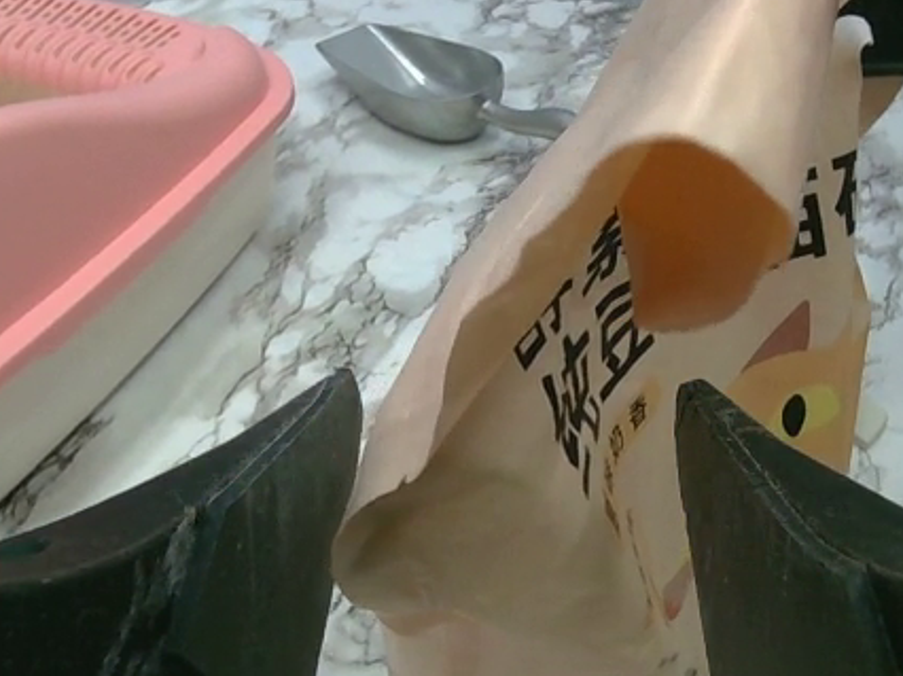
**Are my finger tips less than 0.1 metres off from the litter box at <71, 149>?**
No.

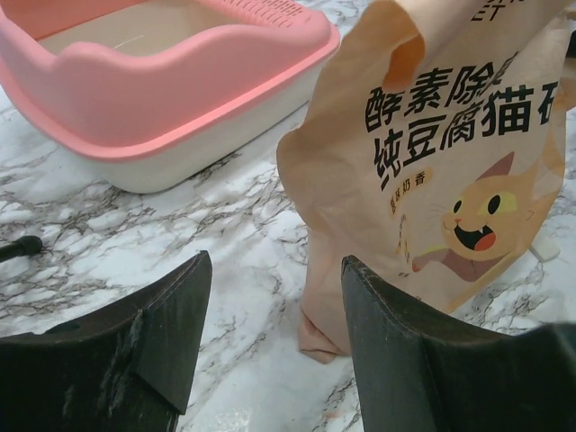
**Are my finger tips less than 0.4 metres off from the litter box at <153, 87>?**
Yes.

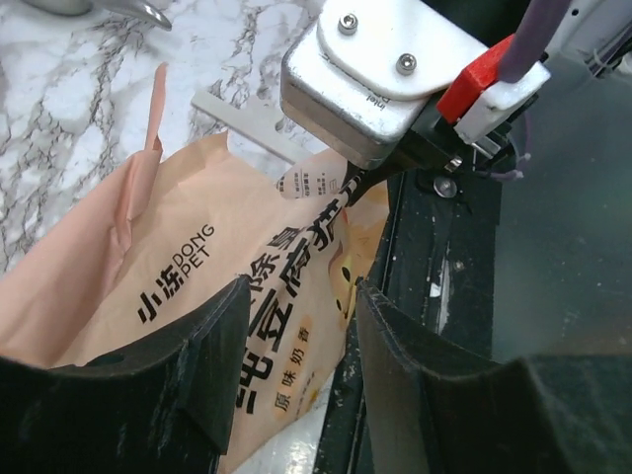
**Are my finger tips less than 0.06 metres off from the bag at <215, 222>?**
No.

